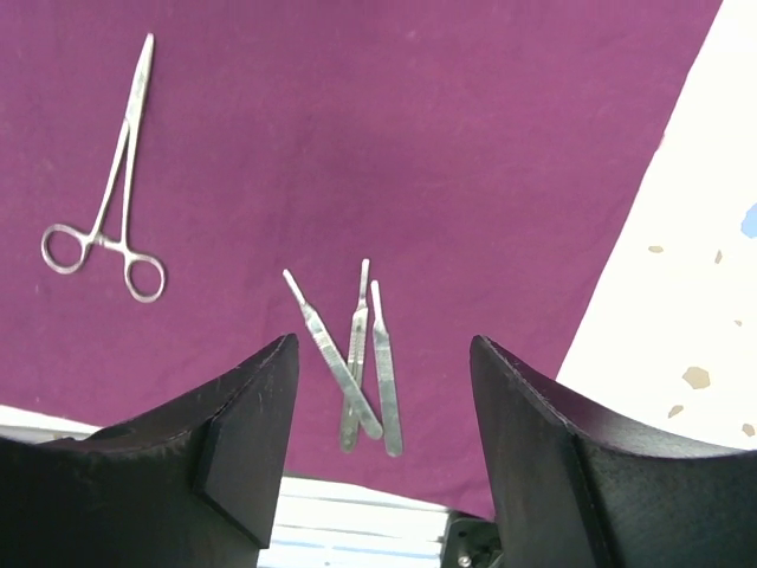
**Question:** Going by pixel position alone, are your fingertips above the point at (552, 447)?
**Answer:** Yes.

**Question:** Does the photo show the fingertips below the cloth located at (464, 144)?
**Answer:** Yes.

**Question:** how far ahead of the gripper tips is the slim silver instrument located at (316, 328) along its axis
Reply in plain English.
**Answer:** The slim silver instrument located at (316, 328) lies ahead of the gripper tips, along the gripper axis, by 8.0 cm.

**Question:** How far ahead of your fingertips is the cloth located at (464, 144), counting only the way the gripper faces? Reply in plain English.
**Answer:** Measured along the approach axis, the fingertips are short of the cloth located at (464, 144) by 12.9 cm.

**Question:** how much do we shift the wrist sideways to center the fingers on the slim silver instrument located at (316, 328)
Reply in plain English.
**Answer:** Measured sideways from the fingers, the position of the slim silver instrument located at (316, 328) is 4.2 cm to the left.

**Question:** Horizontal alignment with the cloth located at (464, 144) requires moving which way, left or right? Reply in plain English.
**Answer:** To grasp the cloth located at (464, 144), the jaws have to slide right.

